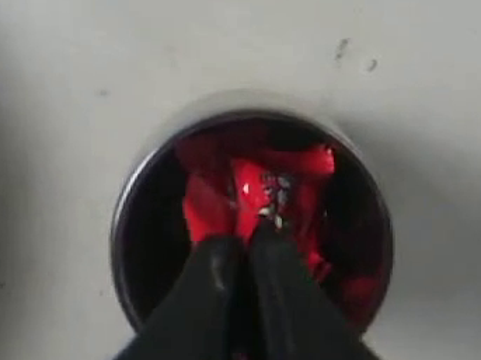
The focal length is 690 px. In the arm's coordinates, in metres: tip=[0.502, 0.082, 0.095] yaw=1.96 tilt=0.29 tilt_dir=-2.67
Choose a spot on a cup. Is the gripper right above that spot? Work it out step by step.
Cup: at (124, 213)
Where the gripper would land: (251, 172)
Offset right in the image ~ -0.028 m
Offset up in the image ~ 0.002 m
Image right, in the arm's axes = (cos(yaw), sin(yaw)) = (cos(1.96), sin(1.96)) = (-0.379, 0.925)
Image up, in the arm's axes = (-sin(yaw), cos(yaw)) = (-0.925, -0.379)
Move = offset right * image right + offset up * image up = -0.028 * (-0.379, 0.925) + 0.002 * (-0.925, -0.379) = (0.009, -0.027) m
Target = tip + move = (0.502, 0.082) + (0.009, -0.027) = (0.511, 0.055) m
Distance to move = sqrt(0.009**2 + (-0.027)**2) = 0.028 m
Lined up (within 0.02 m)? 0.028 >= 0.02, so no
